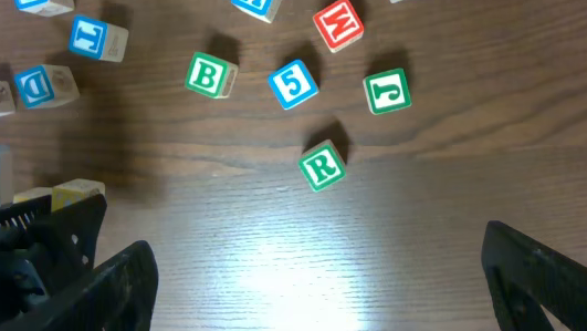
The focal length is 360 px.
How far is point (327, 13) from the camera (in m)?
0.274
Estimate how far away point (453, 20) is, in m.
0.295
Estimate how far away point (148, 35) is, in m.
0.320
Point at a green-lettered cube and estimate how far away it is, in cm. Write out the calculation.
Position in the image: (211, 78)
Edge pixels: (189, 68), (232, 84)
Size in pixels = √((232 − 189)² + (84 − 68)²) = 46 px
Physical size ≈ 3.6 cm
Depth = focal length × physical size / size in pixels = 360 × 3.6 / 46 = 28.2 cm
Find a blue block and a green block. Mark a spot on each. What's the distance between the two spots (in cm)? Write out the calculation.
Blue block: at (292, 82), depth ≈ 28.2 cm
Green block: at (322, 164), depth ≈ 28.7 cm
Offset in the image plane ≈ 6.9 cm
Depth offset = 28.7 − 28.2 = 0.5 cm
Total distance = √(offset in the image plane² + depth offset²) = √(6.9² + 0.5²) = 6.9 cm
